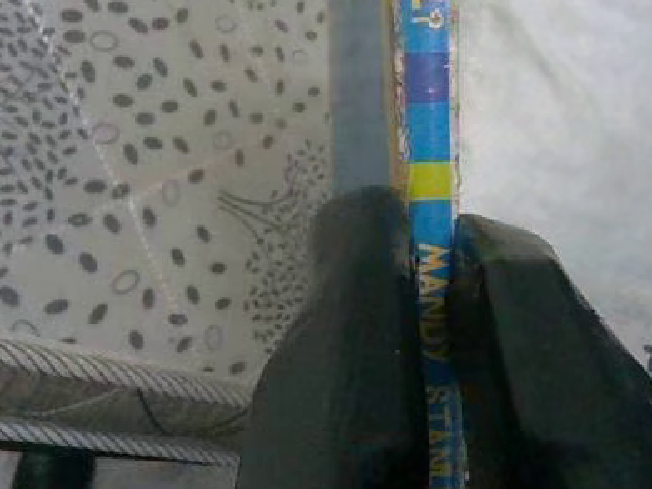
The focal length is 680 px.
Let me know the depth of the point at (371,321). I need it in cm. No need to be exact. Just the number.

7

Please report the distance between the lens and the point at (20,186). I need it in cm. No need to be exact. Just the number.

25

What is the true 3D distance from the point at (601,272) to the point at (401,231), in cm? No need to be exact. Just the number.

27

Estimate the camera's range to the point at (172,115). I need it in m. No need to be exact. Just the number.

0.29

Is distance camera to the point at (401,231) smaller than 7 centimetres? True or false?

false

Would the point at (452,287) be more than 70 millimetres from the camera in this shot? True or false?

true

